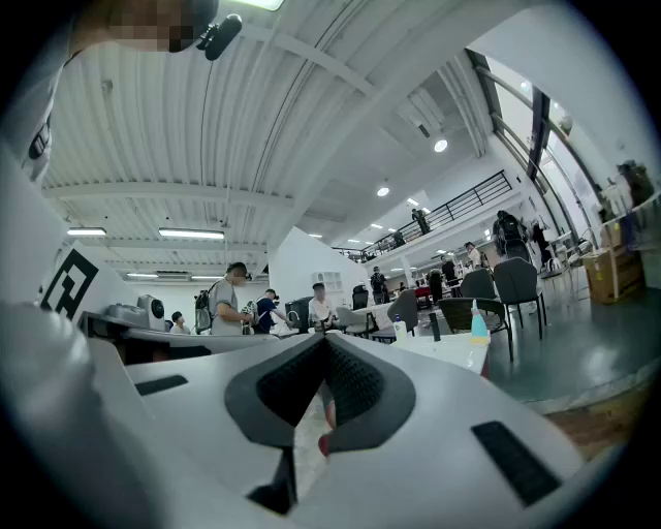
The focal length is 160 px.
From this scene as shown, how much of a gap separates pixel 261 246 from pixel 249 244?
1.056ft

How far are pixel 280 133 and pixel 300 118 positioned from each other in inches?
10.74

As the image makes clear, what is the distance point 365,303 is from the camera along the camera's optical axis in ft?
10.498

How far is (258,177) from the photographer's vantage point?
184.4 centimetres

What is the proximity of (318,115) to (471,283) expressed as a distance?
2.567 meters

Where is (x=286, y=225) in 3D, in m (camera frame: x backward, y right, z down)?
(-2.794, -0.790, -0.637)

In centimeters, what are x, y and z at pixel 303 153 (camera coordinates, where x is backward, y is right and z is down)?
(-166.2, -31.7, -129.1)

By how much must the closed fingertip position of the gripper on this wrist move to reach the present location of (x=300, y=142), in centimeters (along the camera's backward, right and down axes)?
(-141.6, -32.8, -140.4)

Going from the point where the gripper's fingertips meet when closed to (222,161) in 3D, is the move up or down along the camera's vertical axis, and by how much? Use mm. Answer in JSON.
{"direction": "up", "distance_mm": 1226}

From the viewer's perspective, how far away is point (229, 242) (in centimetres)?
340.1

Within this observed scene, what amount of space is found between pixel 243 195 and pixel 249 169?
410mm

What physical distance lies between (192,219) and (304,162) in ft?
7.449

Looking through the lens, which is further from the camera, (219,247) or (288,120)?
(219,247)

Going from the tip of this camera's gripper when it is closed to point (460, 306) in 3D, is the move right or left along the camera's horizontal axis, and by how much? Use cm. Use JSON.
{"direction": "right", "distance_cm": 90.0}

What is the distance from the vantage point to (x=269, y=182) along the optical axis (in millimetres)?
2005

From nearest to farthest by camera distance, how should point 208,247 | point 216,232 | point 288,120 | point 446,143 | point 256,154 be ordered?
1. point 288,120
2. point 256,154
3. point 216,232
4. point 208,247
5. point 446,143

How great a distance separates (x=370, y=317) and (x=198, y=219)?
10.832ft

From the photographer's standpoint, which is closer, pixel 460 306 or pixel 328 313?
pixel 460 306

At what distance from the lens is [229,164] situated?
4.922ft

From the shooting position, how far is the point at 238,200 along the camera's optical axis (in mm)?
1940

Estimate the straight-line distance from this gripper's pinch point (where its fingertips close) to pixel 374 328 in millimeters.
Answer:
2112

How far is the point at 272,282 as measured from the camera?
345.1cm

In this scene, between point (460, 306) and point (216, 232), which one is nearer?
point (460, 306)

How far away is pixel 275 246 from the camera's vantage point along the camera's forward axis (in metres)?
3.607

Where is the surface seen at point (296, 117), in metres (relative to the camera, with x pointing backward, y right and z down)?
(-1.229, -0.326, -1.438)

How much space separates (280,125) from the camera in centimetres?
127.6

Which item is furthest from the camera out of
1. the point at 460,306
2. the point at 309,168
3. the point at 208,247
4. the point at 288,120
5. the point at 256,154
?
the point at 208,247
